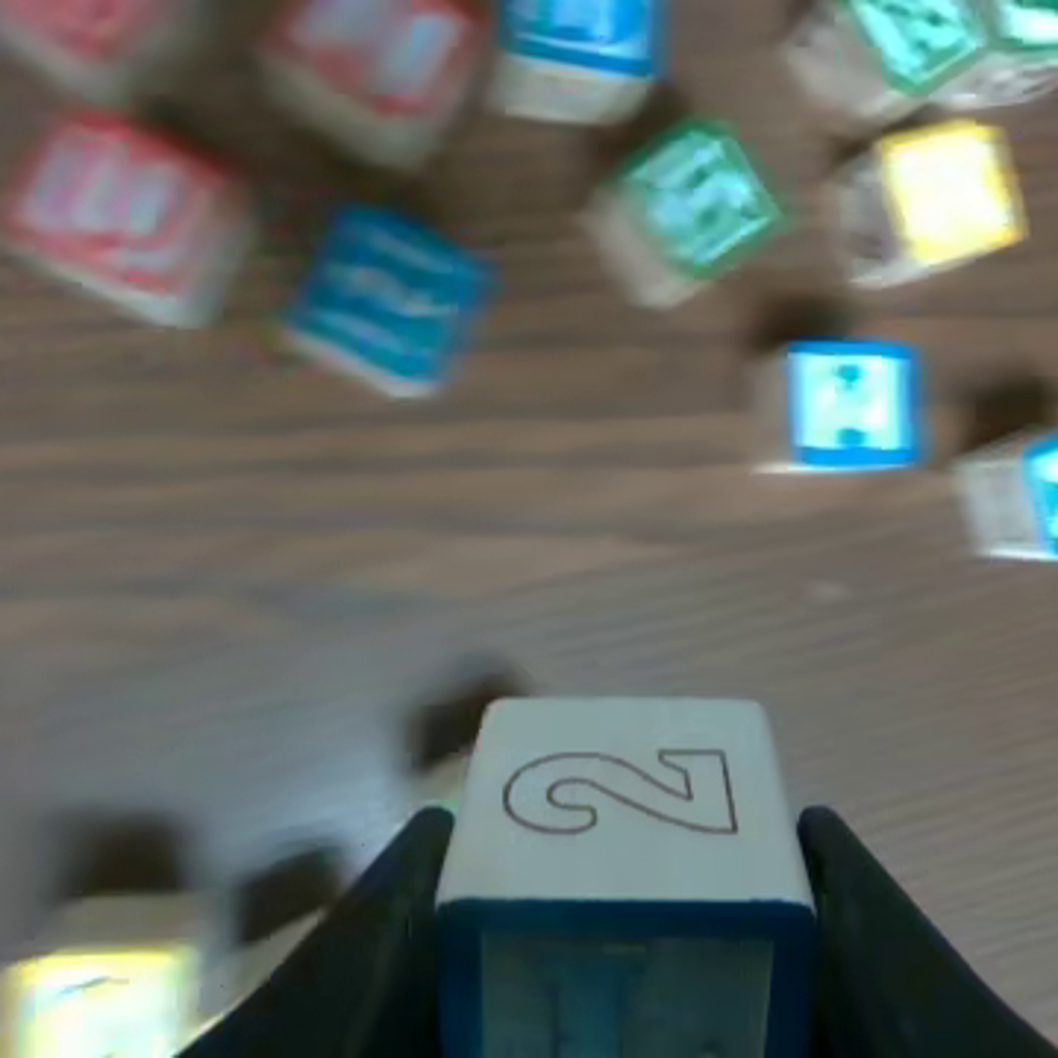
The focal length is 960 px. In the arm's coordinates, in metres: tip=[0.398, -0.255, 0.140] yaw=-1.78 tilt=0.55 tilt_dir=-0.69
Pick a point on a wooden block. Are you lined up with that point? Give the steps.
Wooden block: at (615, 792)
Going straight down, the gripper lands at: (596, 867)
Gap right in the picture ≈ -0.001 m
Gap up in the picture ≈ 0.010 m
Picture right, in the arm's axes = (cos(yaw), sin(yaw)) = (cos(-1.78), sin(-1.78)) = (-0.208, -0.978)
Picture up, in the arm's axes = (-sin(yaw), cos(yaw)) = (0.978, -0.208)
Move = gap right × picture right + gap up × picture up = -0.001 × (-0.208, -0.978) + 0.010 × (0.978, -0.208) = (0.010, -0.001) m
Target = tip + move = (0.398, -0.255) + (0.010, -0.001) = (0.408, -0.256) m
Length of the move = √(0.010² + (-0.001)²) = 0.010 m
Lined up (within 0.02 m)? 0.010 < 0.02, so yes
